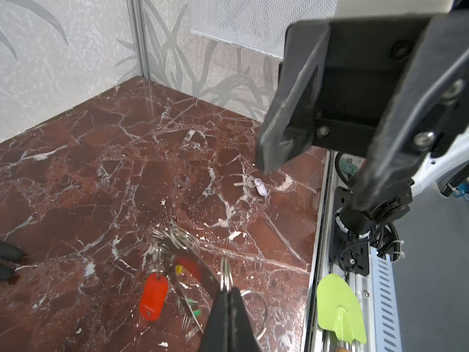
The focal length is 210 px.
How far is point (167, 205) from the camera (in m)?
0.420
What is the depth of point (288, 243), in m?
0.405
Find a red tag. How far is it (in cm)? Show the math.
Pixel: (157, 282)
Opposite edges: (142, 293), (164, 300)
Apparent size = √((164 − 142)² + (300 − 293)²) = 23 px
True size ≈ 3.4 cm
Distance from the camera = focal length × true size ÷ apparent size = 210 × 3.4 ÷ 23 = 31.0 cm
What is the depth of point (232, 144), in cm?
57.8
